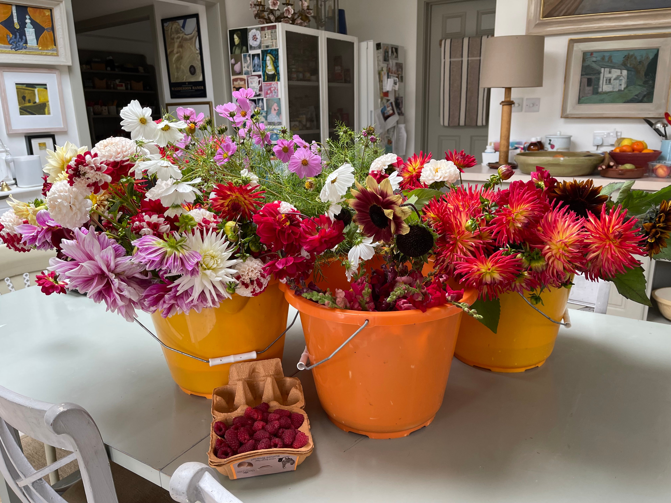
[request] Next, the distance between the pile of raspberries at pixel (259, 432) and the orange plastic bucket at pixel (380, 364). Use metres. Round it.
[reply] 0.21
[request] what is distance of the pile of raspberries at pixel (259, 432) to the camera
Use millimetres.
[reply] 1053
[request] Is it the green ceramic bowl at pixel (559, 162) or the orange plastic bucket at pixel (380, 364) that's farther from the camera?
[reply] green ceramic bowl
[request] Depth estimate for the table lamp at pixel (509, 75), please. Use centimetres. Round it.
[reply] 331
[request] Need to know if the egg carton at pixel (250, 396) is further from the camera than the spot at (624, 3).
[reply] no
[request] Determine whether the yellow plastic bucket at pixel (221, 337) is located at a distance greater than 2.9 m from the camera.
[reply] no
